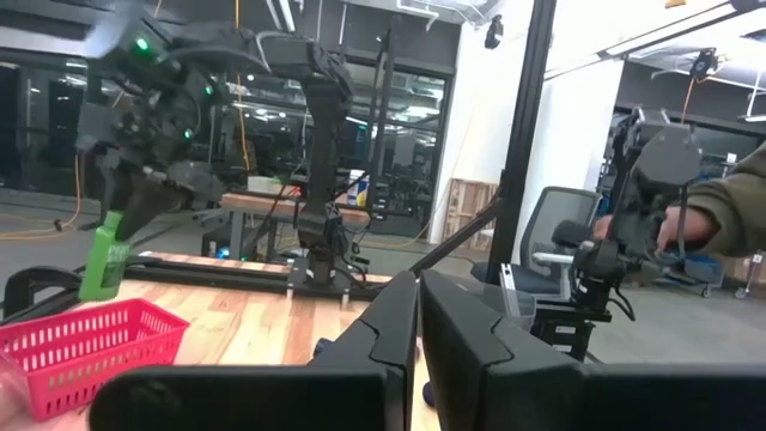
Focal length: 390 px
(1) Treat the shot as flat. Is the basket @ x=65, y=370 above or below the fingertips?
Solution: The basket @ x=65, y=370 appears below the fingertips in the shot.
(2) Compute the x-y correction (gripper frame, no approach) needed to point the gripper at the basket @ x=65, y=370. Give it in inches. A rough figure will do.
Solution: The gripper should go 12 in left and 8 in down.
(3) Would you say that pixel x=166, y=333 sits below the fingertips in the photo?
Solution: Yes.
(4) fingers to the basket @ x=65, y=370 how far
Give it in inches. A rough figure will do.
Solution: Around 16 in, I'd say.
